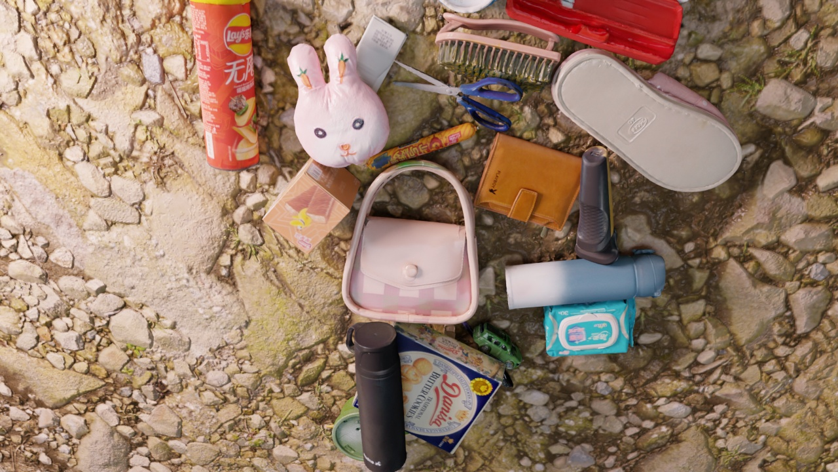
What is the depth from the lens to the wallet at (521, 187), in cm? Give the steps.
Opposite edges: (484, 169), (577, 197)
Real size parallel to the image plane ≈ 13.2 cm
Size in pixels = √((577 - 484)² + (197 - 169)²) = 97 px
Focal length ≈ 600 px
Depth = focal length · real size / size in pixels = 600 · 13.2 / 97 = 81.6 cm
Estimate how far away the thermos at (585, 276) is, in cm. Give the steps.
Opposite edges: (506, 288), (665, 271)
Real size parallel to the image plane ≈ 22.7 cm
Size in pixels = √((665 - 506)² + (288 - 271)²) = 160 px
Depth = focal length · real size / size in pixels = 600 · 22.7 / 160 = 85.1 cm
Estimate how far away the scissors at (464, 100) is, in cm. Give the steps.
Opposite edges: (396, 61), (509, 101)
Real size parallel to the image plane ≈ 14.7 cm
Size in pixels = √((509 - 396)² + (101 - 61)²) = 120 px
Depth = focal length · real size / size in pixels = 600 · 14.7 / 120 = 73.5 cm
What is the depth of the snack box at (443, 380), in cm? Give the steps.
Opposite edges: (394, 327), (503, 381)
Real size parallel to the image plane ≈ 18.6 cm
Size in pixels = √((503 - 394)² + (381 - 327)²) = 122 px
Depth = focal length · real size / size in pixels = 600 · 18.6 / 122 = 91.5 cm
